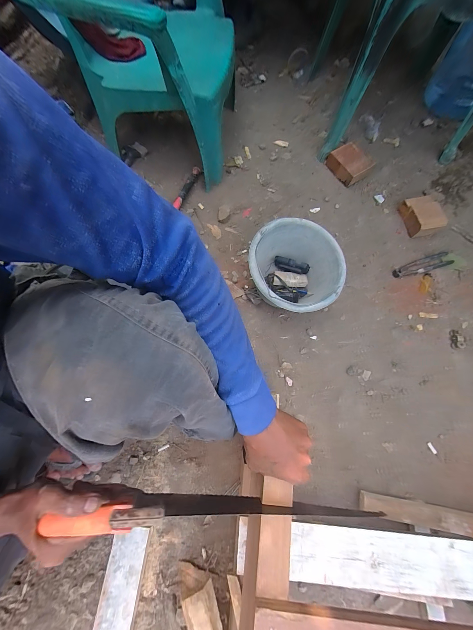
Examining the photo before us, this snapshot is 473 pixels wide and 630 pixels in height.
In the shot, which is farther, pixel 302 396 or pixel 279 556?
pixel 302 396

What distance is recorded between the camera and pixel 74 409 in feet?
0.487

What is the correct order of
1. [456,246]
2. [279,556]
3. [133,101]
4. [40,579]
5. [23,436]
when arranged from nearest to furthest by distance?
[279,556] < [23,436] < [40,579] < [133,101] < [456,246]

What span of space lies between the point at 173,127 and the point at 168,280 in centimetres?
95.7

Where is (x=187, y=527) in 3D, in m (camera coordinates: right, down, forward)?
(-0.117, 0.507, 0.551)

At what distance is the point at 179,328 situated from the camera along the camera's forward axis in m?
0.192

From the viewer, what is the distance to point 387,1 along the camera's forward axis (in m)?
0.516

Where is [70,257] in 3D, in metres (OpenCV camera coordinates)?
(-0.117, -0.040, 0.162)

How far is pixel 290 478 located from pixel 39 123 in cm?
43.2

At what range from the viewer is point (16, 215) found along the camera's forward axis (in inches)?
5.02

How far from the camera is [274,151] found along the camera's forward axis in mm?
866

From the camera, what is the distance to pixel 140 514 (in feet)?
0.959

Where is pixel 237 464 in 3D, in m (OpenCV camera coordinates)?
(0.002, 0.389, 0.598)

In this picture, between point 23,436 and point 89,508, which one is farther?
point 23,436

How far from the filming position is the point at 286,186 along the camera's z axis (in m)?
0.827

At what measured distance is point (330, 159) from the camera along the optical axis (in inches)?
32.36

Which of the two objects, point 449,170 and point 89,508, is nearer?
point 89,508

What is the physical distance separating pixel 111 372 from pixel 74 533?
274 millimetres

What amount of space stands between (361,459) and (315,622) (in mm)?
385

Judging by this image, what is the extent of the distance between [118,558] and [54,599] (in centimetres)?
15.8

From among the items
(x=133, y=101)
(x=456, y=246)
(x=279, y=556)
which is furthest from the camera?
(x=456, y=246)

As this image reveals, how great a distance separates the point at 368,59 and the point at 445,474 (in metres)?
1.097

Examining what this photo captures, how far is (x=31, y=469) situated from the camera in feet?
1.268
